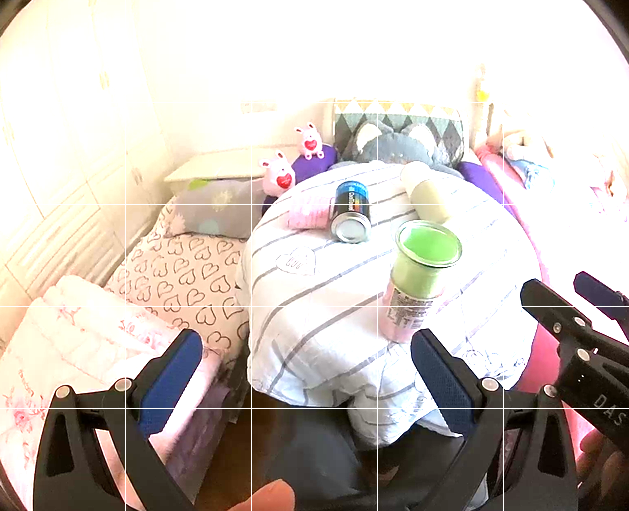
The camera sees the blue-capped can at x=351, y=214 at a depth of 38.0 cm.
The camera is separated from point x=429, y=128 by 100.8 cm.
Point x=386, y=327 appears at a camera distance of 27.8 cm.
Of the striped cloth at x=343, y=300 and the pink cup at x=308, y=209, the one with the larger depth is the pink cup.
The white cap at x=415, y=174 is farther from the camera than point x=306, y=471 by 16.8 cm.
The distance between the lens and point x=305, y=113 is 133.3 cm.
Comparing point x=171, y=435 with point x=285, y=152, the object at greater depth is point x=285, y=152.
